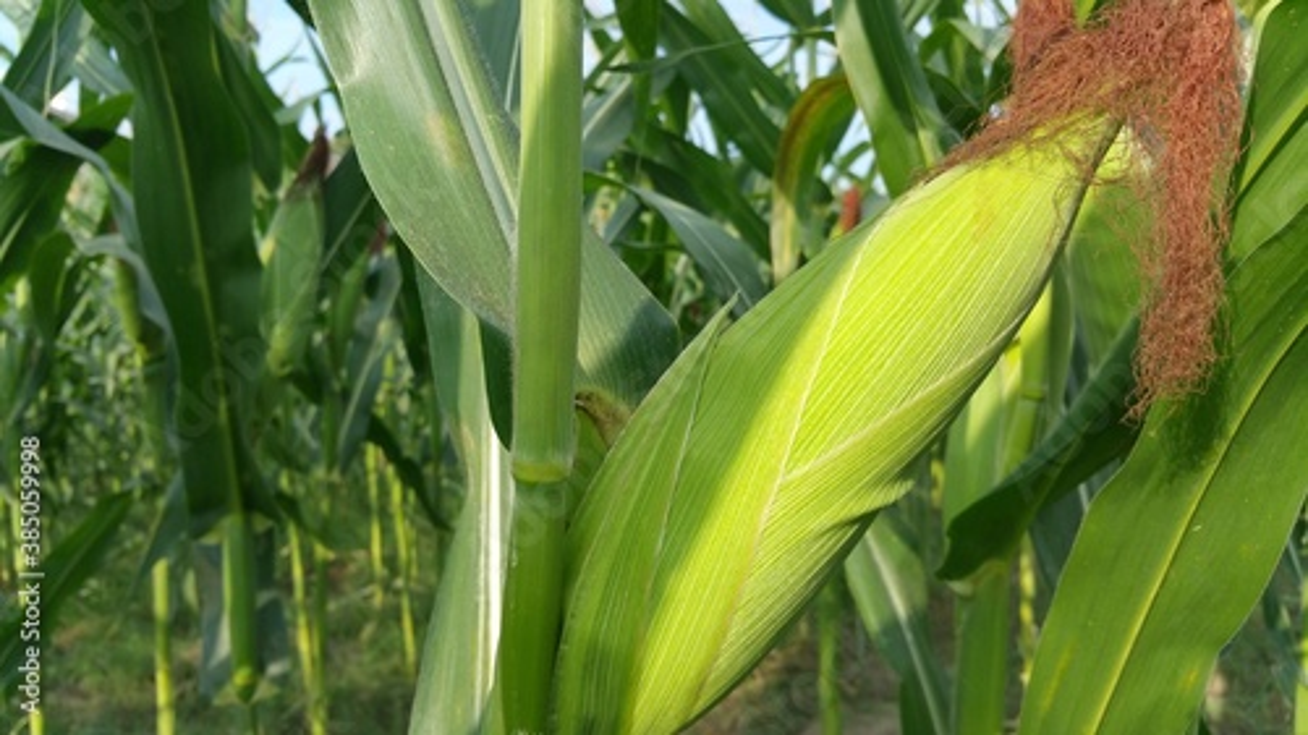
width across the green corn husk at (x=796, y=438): 72 mm
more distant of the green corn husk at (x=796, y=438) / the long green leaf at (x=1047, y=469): the long green leaf
